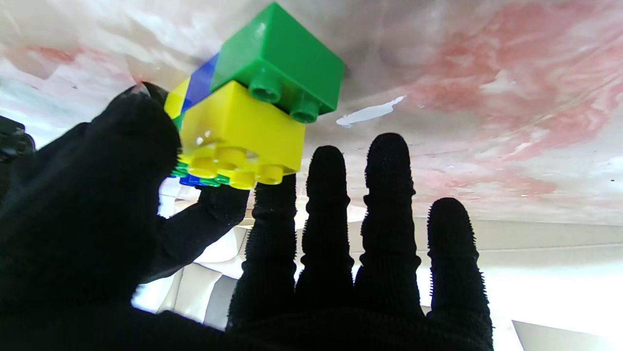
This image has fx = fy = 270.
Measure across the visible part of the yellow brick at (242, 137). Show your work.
Actual span ≈ 4.7 cm
Opposite edges: (184, 119), (301, 155)
Apparent span = √((301 - 184)² + (155 - 119)²) = 122 px
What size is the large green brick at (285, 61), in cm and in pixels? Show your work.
Actual span ≈ 4.2 cm
Opposite edges: (226, 41), (341, 80)
Apparent span = √((341 - 226)² + (80 - 41)²) = 121 px
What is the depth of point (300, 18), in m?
0.083
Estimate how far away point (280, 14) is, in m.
0.079
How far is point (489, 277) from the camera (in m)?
0.352
